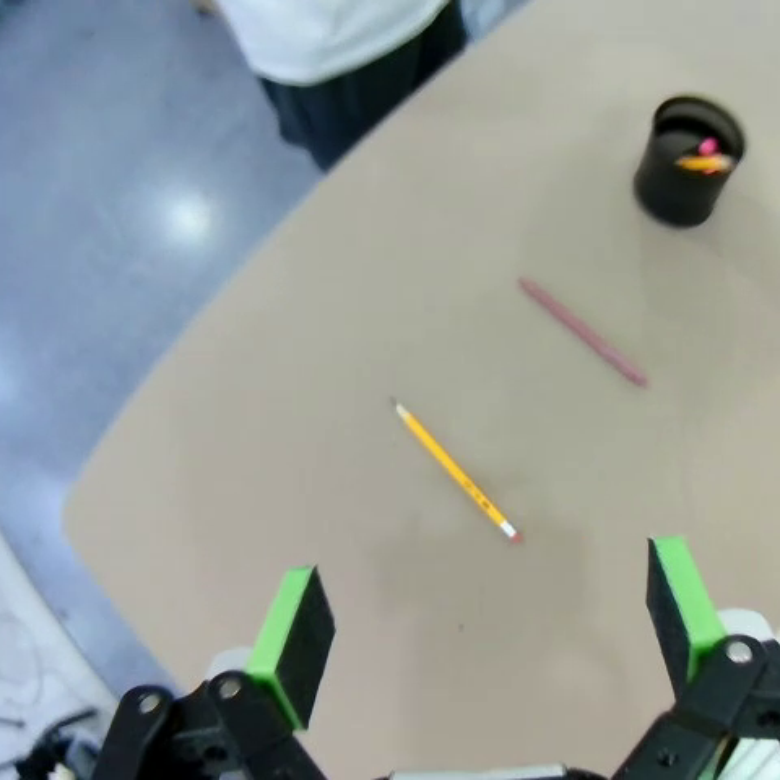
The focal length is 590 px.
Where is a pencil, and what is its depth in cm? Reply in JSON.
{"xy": [533, 291], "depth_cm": 51.1}
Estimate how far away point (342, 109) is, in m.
0.791
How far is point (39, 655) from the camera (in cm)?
143.2
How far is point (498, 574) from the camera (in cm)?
47.1
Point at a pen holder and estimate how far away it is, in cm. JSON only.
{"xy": [678, 195], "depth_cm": 46.6}
